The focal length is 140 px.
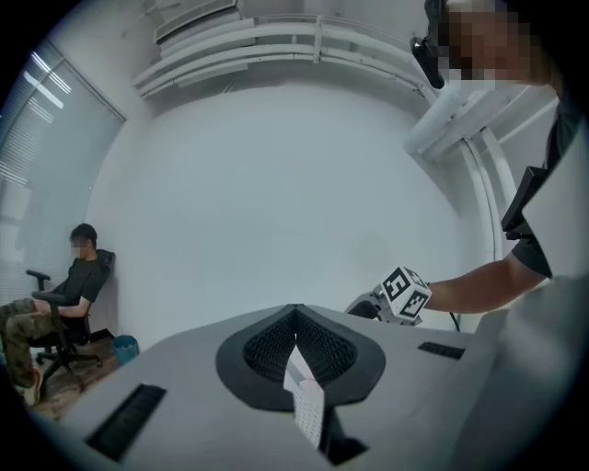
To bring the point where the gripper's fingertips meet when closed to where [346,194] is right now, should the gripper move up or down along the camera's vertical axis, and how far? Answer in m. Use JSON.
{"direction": "up", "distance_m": 0.278}

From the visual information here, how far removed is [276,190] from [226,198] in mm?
286

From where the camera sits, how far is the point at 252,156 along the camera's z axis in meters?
0.76

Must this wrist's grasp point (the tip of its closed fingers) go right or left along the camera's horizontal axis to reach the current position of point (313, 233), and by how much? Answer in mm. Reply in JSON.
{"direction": "right", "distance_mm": 87}

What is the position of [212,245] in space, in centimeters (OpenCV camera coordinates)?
(-44.6, 5.2, 68.9)

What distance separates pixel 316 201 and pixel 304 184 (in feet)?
0.38

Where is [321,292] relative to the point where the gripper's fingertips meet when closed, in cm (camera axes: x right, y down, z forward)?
(12.6, 22.4, 53.7)

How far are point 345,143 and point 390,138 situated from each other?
408 mm

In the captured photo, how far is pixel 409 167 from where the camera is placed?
0.74 meters

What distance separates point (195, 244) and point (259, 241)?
1.258 ft

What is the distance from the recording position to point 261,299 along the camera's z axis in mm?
649

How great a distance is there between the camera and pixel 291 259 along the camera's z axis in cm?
67.1

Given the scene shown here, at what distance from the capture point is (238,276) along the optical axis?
0.67m

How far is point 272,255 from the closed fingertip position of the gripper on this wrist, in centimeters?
57.9

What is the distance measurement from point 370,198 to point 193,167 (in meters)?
1.14

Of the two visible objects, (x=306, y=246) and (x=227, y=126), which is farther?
(x=227, y=126)

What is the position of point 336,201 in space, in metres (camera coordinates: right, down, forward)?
(0.223, -0.185, 0.709)

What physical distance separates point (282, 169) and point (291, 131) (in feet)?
1.04

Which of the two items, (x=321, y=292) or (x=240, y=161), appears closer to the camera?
(x=321, y=292)

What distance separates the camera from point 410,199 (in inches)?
27.94

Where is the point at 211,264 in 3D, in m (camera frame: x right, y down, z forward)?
(-0.447, 0.155, 0.676)

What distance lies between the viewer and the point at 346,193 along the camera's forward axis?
714mm

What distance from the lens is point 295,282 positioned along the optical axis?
0.66 meters

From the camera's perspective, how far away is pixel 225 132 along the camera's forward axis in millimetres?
799

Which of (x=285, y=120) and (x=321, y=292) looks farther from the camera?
(x=285, y=120)
